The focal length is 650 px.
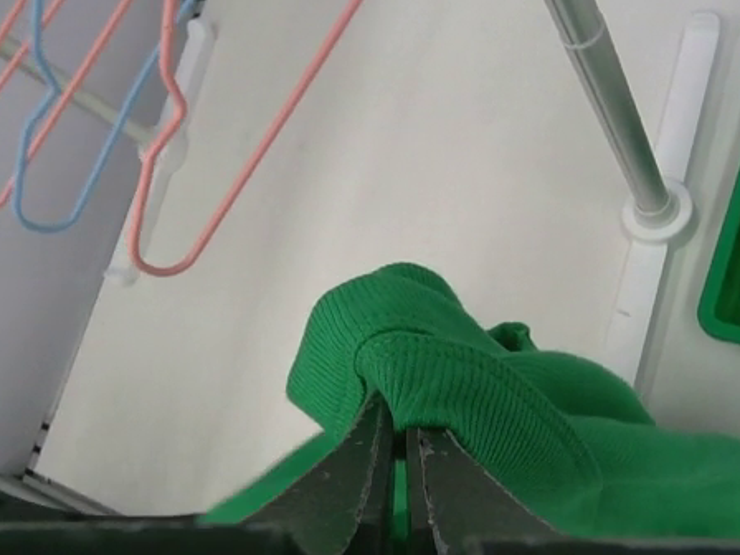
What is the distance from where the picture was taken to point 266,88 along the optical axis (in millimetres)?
826

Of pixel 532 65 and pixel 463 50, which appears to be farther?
pixel 463 50

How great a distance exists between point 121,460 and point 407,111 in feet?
1.660

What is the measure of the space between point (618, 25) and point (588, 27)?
0.340 m

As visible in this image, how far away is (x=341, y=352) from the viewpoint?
148 millimetres

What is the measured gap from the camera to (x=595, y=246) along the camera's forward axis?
0.551m

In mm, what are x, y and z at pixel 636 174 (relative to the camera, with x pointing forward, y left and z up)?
(443, -187, 72)

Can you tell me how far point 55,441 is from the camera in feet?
2.665

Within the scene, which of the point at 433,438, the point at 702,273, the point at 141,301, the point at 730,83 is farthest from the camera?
the point at 141,301

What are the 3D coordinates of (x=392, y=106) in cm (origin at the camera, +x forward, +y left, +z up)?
(71.6, -2.5, 18.6)

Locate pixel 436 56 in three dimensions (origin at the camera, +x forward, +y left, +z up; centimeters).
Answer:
(70.8, -7.3, 23.8)

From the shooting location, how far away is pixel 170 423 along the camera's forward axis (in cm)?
72.7

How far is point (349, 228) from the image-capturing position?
69.1 centimetres

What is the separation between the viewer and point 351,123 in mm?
738

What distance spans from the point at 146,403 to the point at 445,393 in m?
0.694

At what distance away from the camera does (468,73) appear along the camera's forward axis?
67.9cm

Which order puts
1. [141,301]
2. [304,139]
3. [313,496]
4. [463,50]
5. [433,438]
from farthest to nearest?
[141,301], [304,139], [463,50], [433,438], [313,496]

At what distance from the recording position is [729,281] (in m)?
0.446

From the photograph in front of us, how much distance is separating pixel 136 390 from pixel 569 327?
19.97 inches

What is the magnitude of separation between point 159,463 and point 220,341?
149 mm

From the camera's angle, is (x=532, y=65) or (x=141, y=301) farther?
(x=141, y=301)

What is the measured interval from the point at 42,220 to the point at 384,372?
0.858m

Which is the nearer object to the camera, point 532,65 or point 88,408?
point 532,65
